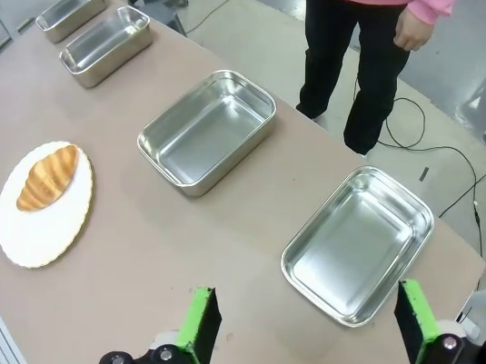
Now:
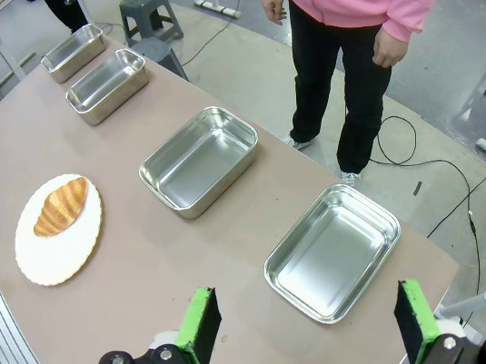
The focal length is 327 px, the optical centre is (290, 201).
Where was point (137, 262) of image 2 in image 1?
[131, 245]
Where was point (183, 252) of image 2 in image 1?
[185, 235]
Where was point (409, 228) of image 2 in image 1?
[438, 220]
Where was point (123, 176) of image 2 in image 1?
[119, 145]
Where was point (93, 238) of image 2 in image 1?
[81, 214]
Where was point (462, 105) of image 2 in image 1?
[472, 93]
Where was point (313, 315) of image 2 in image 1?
[333, 314]
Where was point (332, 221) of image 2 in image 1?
[356, 207]
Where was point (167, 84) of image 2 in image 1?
[173, 46]
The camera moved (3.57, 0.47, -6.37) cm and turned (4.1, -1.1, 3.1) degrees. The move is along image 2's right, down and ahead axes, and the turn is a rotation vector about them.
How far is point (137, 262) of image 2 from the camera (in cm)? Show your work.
Same point in image 1: (131, 245)
Lens distortion: too large to triangulate
Depth ≈ 48.3 cm
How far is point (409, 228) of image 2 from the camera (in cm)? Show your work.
Same point in image 1: (438, 220)
Lens distortion: too large to triangulate
Depth ≈ 50.5 cm
